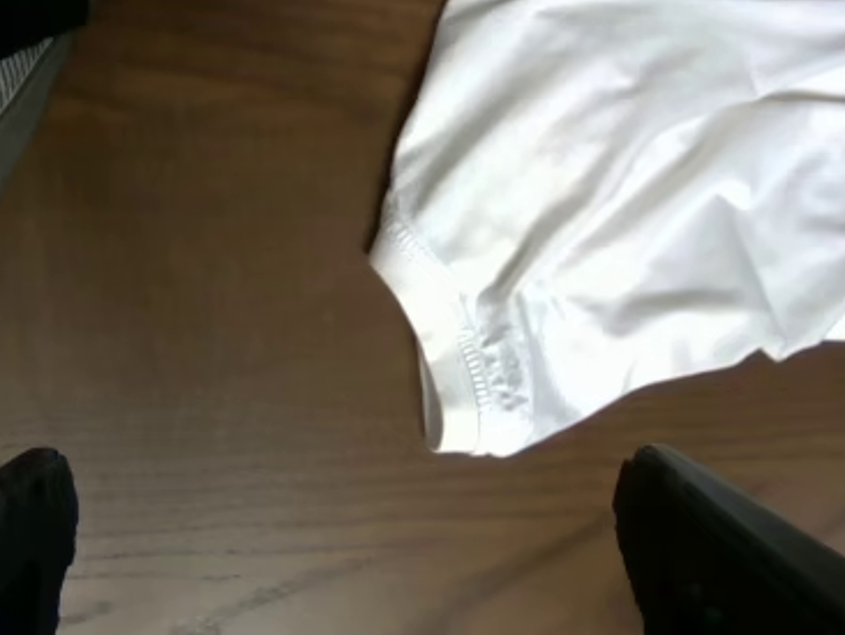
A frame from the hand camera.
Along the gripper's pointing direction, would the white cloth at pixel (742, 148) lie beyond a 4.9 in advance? yep
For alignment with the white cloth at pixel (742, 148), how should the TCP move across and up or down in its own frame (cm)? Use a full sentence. The sideways and vertical offset from the gripper's axis to the white cloth at pixel (742, 148) is 20.0 cm right and 6.2 cm down.
